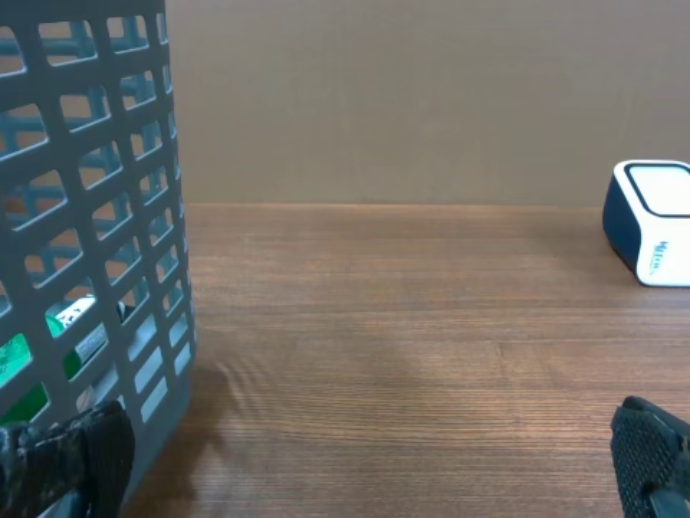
nearer the camera? the point at (358,278) or the point at (321,156)
=> It's the point at (358,278).
For this image, determine the depth of the point at (111,471). (in mm) A rough figure will do.
=> Somewhere near 87 mm.
How far is the point at (292,38) from where the picture was taken? (in mm) A rough figure will do.
=> It's 533 mm away.
Can you see whether the point at (365,377) or the point at (173,494) is farther from the camera?
=> The point at (365,377) is deeper.
how far the point at (292,38) from the point at (565,135)
(in mm) A rough figure will do.
=> Approximately 346 mm.
